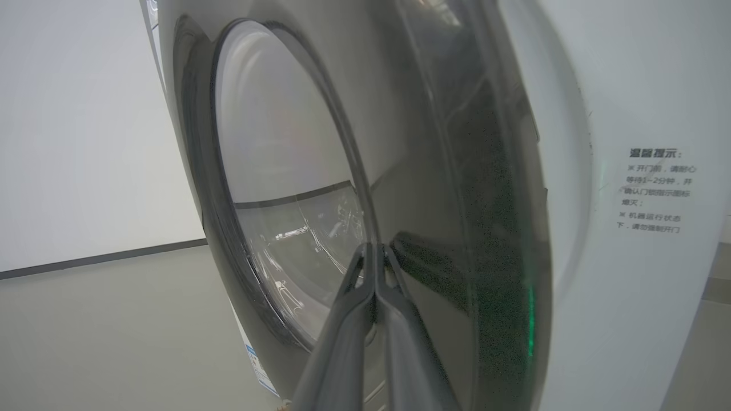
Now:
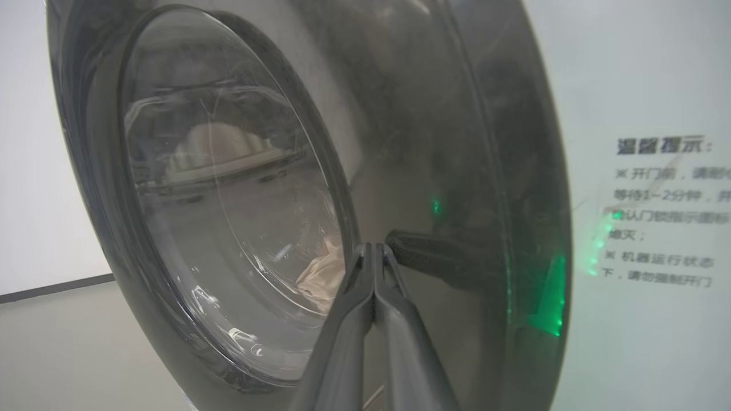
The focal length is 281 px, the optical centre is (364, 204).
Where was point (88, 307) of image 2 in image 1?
[156, 273]
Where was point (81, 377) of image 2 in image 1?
[160, 329]
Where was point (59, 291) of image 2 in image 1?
[127, 258]
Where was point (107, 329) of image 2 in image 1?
[175, 291]
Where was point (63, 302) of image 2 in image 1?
[132, 268]
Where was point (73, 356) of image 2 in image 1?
[150, 312]
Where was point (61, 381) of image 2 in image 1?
[143, 331]
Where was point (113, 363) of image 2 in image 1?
[187, 319]
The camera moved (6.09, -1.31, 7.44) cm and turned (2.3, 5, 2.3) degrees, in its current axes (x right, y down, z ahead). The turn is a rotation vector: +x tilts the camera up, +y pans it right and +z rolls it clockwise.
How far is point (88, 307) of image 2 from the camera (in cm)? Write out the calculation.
Match in image 1: (156, 273)
Lens distortion: too large to triangulate
Estimated depth ≈ 103.5 cm
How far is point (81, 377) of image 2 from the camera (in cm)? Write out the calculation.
Match in image 1: (160, 329)
Lens distortion: too large to triangulate
Estimated depth ≈ 67.5 cm
